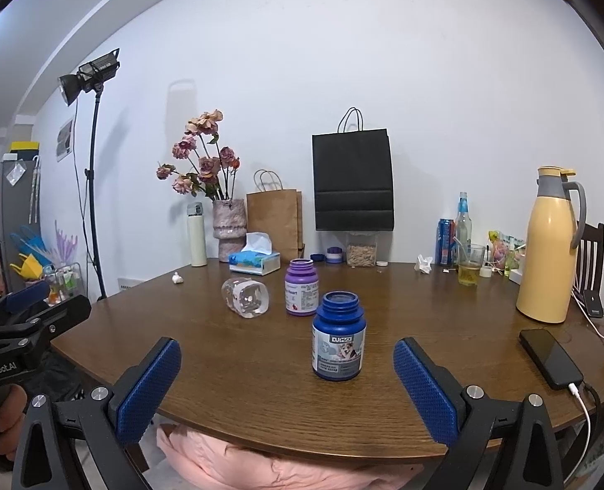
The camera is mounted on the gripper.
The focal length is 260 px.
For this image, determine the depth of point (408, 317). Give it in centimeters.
43.8 cm.
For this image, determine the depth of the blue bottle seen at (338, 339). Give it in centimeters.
26.1 cm.
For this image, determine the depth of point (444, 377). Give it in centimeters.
7.3 cm.
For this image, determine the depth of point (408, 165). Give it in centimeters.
83.8 cm.
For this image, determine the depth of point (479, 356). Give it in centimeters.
28.1 cm.
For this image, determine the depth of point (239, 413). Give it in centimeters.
21.6 cm.
